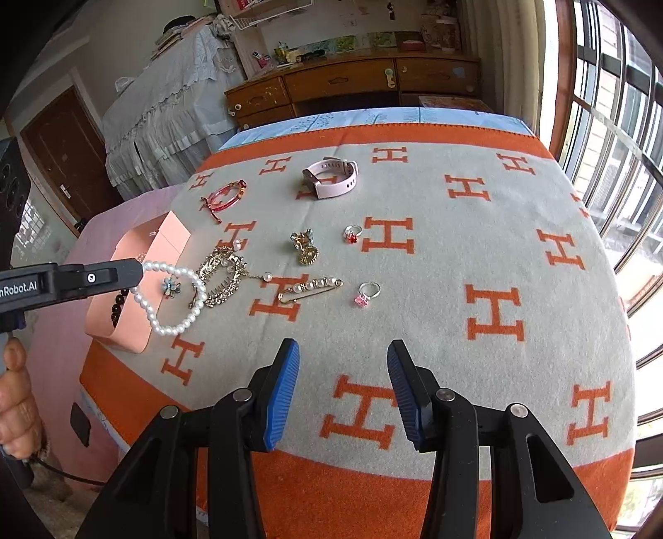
Input: I'd like to know the distance between the point at x=203, y=369 and the orange-lettered blanket at pixel x=456, y=257. Use cm.
Output: 23.5
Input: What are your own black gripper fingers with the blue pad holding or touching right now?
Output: My gripper is open and isn't holding anything.
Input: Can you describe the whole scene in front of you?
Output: A grey blanket with orange H letters and an orange border is spread out, with jewelry such as rings, bracelets and a pink watch-like band scattered on it. On the left, another gripper arm is near a string of white pearls by an open pink box, and a person's hand is visible at the edge. Behind are a wooden desk with drawers, a cloth-covered pile and a door, with barred windows on the right.
Input: how far apart the point at x=453, y=406 and the point at x=347, y=217
Use cm.
Output: 20.9
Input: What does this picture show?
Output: It shows your view over a grey and orange blanket with assorted jewelry laid out on it, in a room with a wooden desk and bright windows.
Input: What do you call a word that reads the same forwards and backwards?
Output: A palindrome
